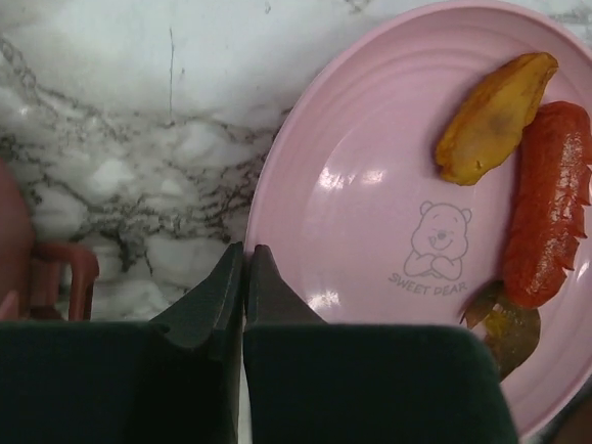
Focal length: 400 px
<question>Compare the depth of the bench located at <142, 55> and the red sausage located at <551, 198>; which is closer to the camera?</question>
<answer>The bench</answer>
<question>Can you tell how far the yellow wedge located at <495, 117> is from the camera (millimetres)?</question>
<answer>About 166 mm</answer>
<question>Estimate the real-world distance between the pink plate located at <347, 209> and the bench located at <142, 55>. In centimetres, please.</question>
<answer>About 10.3 cm</answer>
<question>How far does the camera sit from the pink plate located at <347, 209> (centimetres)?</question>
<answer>About 17.2 cm</answer>
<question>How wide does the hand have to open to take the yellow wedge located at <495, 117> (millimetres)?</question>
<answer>About 29 mm</answer>
